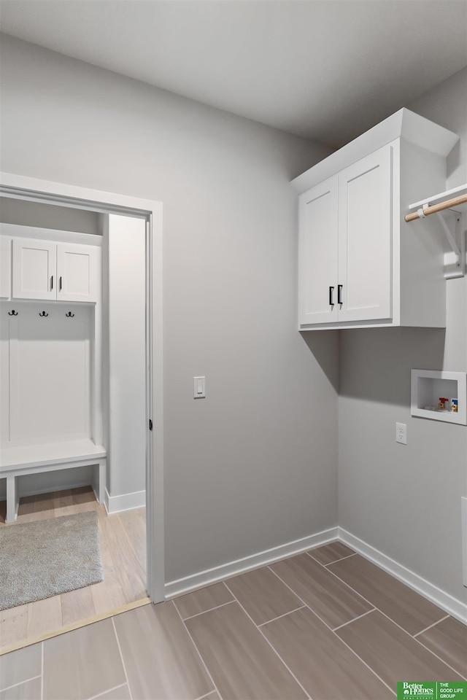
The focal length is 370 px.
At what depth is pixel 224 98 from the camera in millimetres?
2029

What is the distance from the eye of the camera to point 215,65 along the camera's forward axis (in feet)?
5.88

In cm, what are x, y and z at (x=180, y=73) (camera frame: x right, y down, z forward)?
(-26, -138, 184)

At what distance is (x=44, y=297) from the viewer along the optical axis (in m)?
3.10

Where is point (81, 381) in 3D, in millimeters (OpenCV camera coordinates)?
(-1451, 303, 3508)

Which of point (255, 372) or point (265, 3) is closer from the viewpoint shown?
point (265, 3)

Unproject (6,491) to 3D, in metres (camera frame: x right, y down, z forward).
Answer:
(-1.77, 1.11, 2.87)

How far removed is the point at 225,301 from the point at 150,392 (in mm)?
672

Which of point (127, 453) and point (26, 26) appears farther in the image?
point (127, 453)

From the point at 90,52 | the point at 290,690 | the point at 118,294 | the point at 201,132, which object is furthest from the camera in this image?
the point at 118,294

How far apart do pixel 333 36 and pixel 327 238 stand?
0.91 meters

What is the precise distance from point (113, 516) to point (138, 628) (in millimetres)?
1343

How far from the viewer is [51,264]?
10.2 feet

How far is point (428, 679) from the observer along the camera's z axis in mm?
1468

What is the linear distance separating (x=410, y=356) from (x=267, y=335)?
2.71 ft

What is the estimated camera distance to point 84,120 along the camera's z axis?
1.76 m

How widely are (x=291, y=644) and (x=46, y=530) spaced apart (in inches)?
77.2

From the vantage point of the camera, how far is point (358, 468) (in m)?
2.43

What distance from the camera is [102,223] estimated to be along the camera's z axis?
10.7 feet

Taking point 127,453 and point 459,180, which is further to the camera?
point 127,453

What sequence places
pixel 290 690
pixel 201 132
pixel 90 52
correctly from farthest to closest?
pixel 201 132 → pixel 90 52 → pixel 290 690

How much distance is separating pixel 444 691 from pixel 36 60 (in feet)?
10.3

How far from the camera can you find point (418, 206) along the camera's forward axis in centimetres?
171
